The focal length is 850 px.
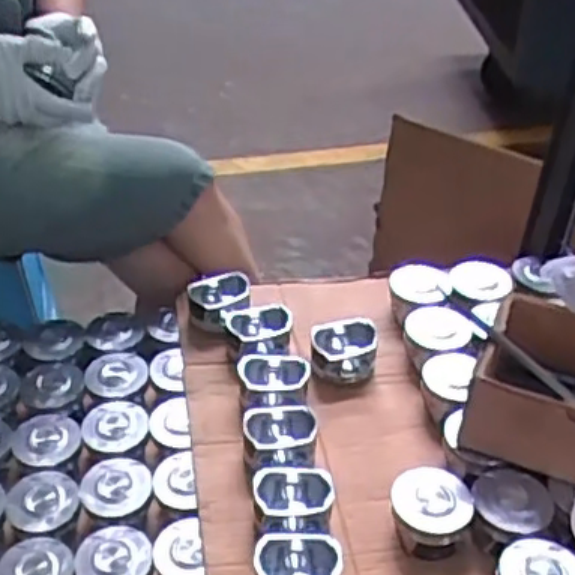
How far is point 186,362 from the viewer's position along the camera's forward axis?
3.207ft

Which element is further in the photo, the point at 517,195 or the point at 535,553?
the point at 517,195

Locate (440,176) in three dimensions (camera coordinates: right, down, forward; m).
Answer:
(0.229, -0.165, 1.315)

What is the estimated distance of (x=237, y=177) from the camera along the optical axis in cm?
195.6

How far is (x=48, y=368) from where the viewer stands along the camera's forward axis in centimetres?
98.4

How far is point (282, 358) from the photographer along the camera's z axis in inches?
37.46

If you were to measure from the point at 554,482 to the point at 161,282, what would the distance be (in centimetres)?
55.6

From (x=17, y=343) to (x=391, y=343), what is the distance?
44.8cm

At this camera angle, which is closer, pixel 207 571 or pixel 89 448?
pixel 207 571

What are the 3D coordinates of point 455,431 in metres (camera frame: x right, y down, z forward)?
(0.167, 0.144, 0.850)

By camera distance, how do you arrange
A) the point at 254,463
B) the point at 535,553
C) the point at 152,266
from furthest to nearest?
the point at 152,266 > the point at 254,463 > the point at 535,553

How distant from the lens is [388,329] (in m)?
1.041

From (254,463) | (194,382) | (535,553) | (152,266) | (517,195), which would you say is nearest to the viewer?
(535,553)

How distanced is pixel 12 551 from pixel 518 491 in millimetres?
486

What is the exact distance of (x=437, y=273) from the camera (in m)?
1.042

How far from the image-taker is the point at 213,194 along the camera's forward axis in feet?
3.415

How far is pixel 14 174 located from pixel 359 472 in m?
0.506

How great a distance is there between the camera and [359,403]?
95.5 cm

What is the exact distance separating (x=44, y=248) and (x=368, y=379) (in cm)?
45.0

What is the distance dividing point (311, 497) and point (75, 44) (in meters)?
0.495

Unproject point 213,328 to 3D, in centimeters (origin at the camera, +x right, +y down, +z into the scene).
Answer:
(-8.7, 4.8, 100.2)

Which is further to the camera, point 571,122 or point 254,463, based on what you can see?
point 571,122

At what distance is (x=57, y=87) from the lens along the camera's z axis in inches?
33.49
